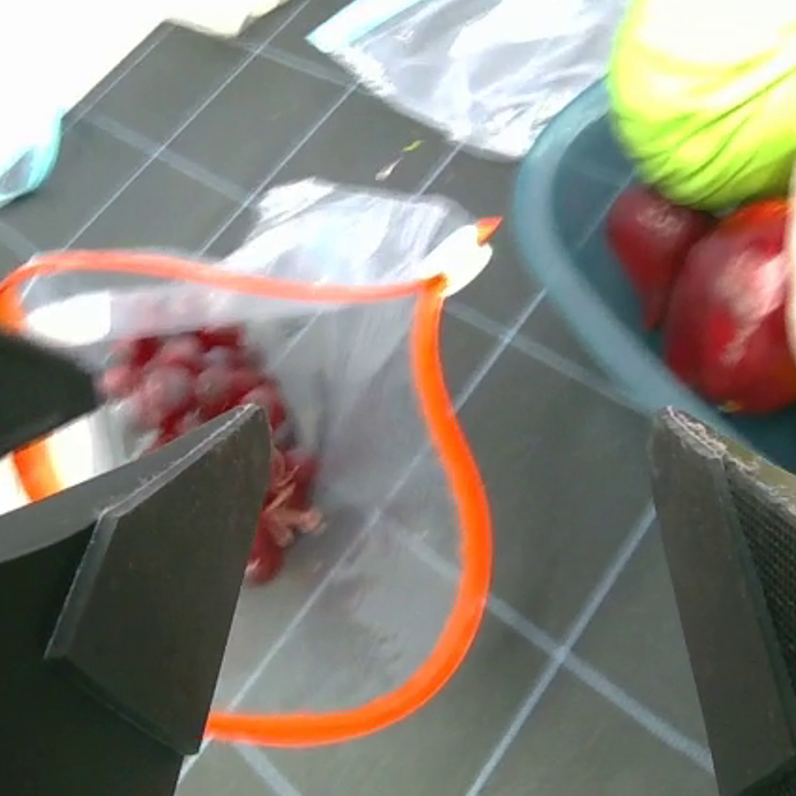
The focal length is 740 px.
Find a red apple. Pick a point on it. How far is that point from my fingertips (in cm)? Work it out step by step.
Where the fingertips would meet: at (454, 433), depth ≈ 14.9 cm
Red apple: at (725, 318), depth ≈ 27.0 cm
Forward = object depth − fingertip depth = 27.0 − 14.9 = 12.1 cm
Right of the fingertips ≈ 9.7 cm
Down from the fingertips ≈ -2.8 cm
Straight-line distance = √(forward² + right² + down²) = √(12.1² + 9.7² + (-2.8)²) = 15.8 cm
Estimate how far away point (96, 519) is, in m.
0.087
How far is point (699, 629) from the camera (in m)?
0.120
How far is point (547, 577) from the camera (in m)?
0.306
